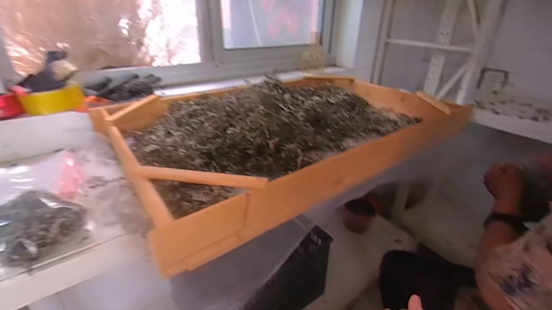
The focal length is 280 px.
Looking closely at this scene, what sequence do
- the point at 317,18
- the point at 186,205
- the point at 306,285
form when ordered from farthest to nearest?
the point at 317,18 > the point at 306,285 > the point at 186,205

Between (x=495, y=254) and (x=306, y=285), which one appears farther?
(x=306, y=285)

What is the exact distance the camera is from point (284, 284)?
1024mm

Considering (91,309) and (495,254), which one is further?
(91,309)

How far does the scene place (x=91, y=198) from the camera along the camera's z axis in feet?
1.651

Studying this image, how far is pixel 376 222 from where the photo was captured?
4.696 feet

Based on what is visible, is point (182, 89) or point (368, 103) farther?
point (368, 103)

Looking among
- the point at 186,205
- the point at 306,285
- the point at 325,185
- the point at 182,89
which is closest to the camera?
the point at 186,205

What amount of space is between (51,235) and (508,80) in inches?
78.08

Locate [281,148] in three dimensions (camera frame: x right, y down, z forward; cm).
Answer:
(1.3, -1.6, 63.8)

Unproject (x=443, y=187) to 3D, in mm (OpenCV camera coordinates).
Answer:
(942, 180, 1581)

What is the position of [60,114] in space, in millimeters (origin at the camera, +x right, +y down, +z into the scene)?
(-498, -94, 651)

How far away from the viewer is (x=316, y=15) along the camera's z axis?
4.155 ft

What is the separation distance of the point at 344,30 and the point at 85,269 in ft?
3.996

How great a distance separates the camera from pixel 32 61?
0.833 metres

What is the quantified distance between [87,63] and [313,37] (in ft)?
2.922

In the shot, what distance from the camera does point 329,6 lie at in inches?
47.02

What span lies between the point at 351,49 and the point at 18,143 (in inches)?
47.04

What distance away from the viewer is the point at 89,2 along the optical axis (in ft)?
2.853

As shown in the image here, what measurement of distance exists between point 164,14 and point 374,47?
894 mm

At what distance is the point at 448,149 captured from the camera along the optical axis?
139.2cm

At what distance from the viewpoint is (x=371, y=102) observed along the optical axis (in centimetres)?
105.2

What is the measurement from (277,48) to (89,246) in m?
0.852
